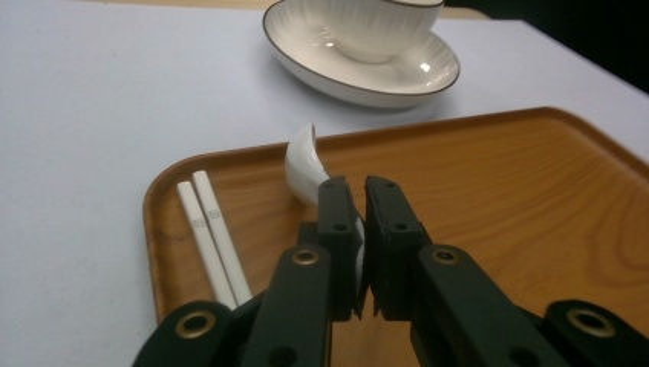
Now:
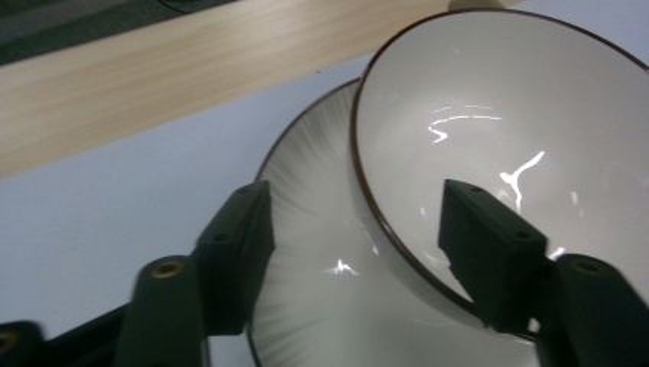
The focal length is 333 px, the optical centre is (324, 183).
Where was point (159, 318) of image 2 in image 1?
on the gripper
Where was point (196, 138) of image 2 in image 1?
[239, 15]
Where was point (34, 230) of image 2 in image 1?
[156, 20]
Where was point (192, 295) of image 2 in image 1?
on the gripper
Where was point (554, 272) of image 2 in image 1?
on the gripper
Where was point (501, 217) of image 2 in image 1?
on the gripper
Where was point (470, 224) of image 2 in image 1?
on the gripper
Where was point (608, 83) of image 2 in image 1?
out of view
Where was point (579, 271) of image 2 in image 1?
on the gripper
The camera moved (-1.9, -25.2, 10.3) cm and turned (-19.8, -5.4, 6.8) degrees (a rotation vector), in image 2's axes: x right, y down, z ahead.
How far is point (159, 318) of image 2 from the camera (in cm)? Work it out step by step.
Same point in image 1: it moves with the camera, so can't triangulate
Estimated depth ≈ 5.3 cm
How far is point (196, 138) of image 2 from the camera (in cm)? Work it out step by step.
Same point in image 1: (239, 15)
Lens distortion: small
With the camera's turn undone = (239, 15) rotated by (19.8, 5.4, -6.8) degrees = (221, -146)
Disparity in y = -146 - 138 = -284 px
Pixels from centre = -146 - 183 = -329 px
Depth = (focal length * move down - pixels from centre * move ahead) / disparity = (333 * (-25.2) - (-329) * 10.3) / (-284) = (-8391.6 - (-3388.7)) / (-284) = -5002.9 / (-284) = 17.6 cm
